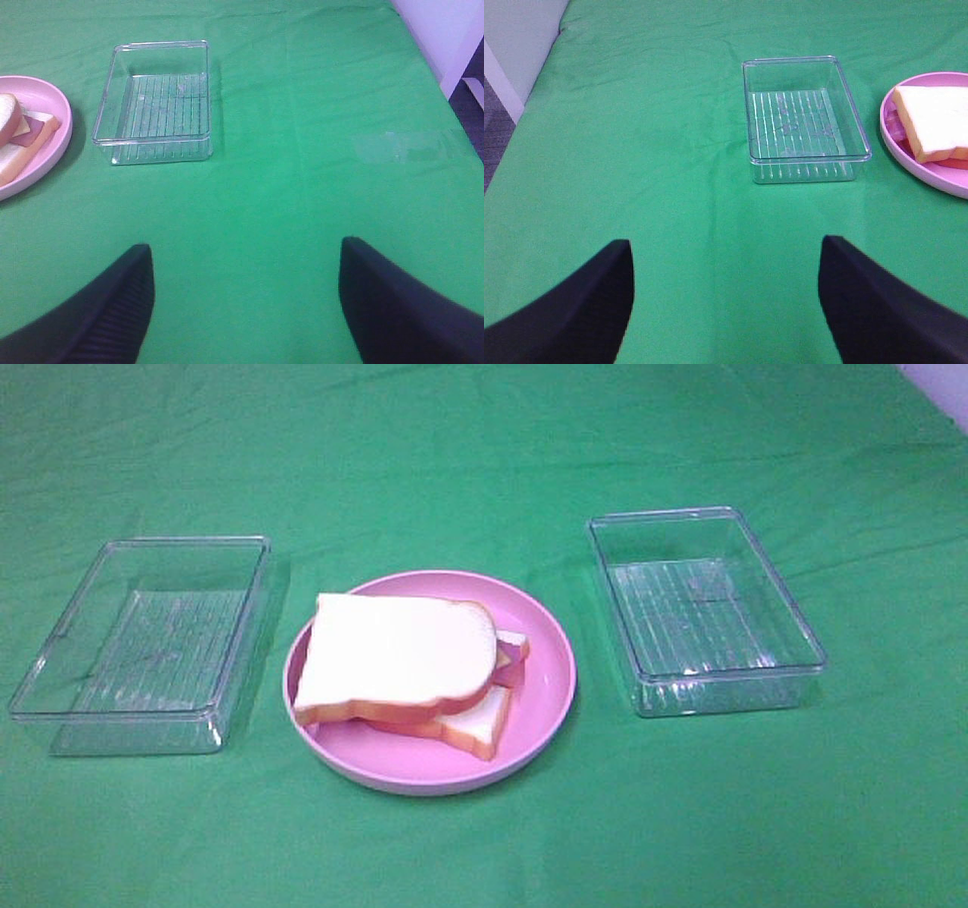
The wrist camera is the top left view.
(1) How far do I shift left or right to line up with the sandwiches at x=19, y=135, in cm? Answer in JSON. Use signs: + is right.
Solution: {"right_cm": -25.6}
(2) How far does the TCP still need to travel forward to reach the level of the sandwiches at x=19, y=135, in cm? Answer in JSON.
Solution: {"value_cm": 33.9}
